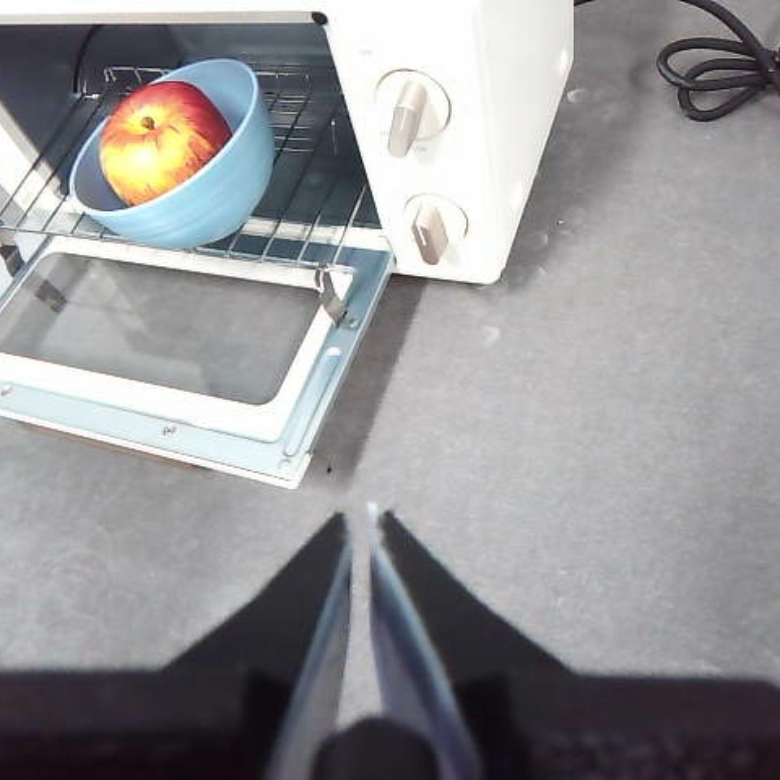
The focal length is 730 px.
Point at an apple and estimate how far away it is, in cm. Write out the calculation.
Position in the image: (166, 129)
Edges: (105, 176), (208, 99)
Apparent span = sqrt((208 - 105)**2 + (176 - 99)**2) = 129 px
Actual span ~ 6.9 cm
Distance = focal length * actual span / apparent span = 730 * 6.9 / 129 = 39.0 cm
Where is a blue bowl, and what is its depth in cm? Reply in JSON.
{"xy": [210, 207], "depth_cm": 38.2}
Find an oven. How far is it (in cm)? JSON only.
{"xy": [207, 356], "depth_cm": 49.8}
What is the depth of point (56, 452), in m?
0.480
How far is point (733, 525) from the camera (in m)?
0.363
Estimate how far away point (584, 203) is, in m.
0.497
